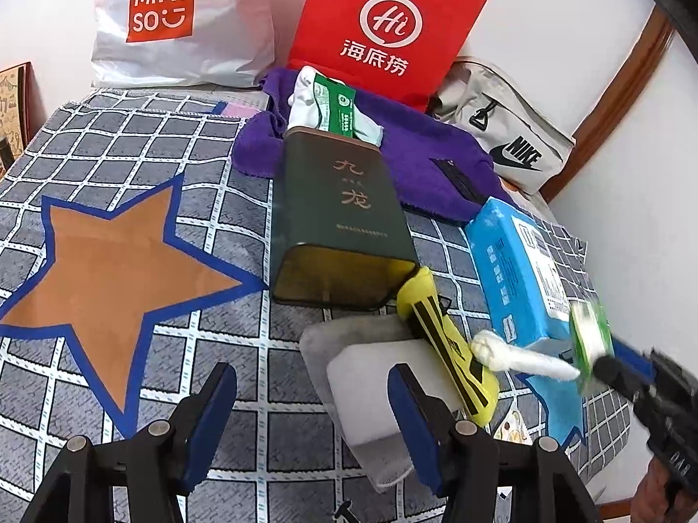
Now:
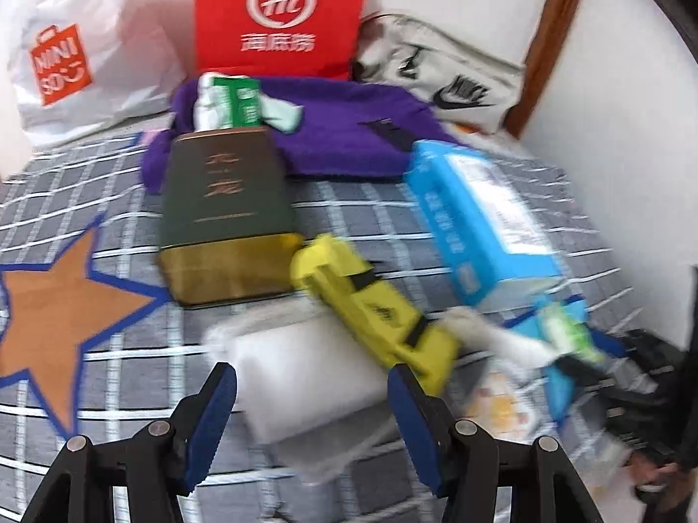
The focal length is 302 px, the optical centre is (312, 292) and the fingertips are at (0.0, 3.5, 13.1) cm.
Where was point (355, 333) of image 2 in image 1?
[447, 360]
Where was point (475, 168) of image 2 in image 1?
[531, 234]
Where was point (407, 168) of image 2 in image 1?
[474, 218]
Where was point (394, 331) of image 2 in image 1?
[463, 363]
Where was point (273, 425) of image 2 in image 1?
[358, 429]
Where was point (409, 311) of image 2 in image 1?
[465, 346]
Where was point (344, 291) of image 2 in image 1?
[438, 322]
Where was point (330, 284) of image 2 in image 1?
[433, 315]
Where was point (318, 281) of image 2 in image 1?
[426, 310]
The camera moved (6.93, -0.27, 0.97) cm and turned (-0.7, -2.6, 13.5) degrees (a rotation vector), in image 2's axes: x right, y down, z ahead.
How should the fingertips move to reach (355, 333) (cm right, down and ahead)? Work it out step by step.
Same point in image 1: (447, 360)
Lens distortion: too large to triangulate
Depth by eye ≈ 14.6 cm
Right of the camera = (x - centre x) × depth / focal length = (355 - 312) × 14.6 / 302 = 2.1 cm
Down from the camera = (y - centre y) × depth / focal length = (333 - 292) × 14.6 / 302 = 2.0 cm
From the fingertips = (right, down, depth) - fingertips = (2.1, 2.0, 14.6) - (0.0, 3.5, 13.1) = (2.1, -1.5, 1.5) cm
Between the fingers? no
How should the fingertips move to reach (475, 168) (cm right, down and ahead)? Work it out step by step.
Same point in image 1: (531, 234)
Lens distortion: too large to triangulate
Depth by eye ≈ 22.8 cm
Right of the camera ≈ 14.9 cm
Down from the camera ≈ -11.3 cm
From the fingertips = (right, down, depth) - fingertips = (14.9, -11.3, 22.8) - (0.0, 3.5, 13.1) = (14.9, -14.8, 9.7) cm
Between the fingers? no
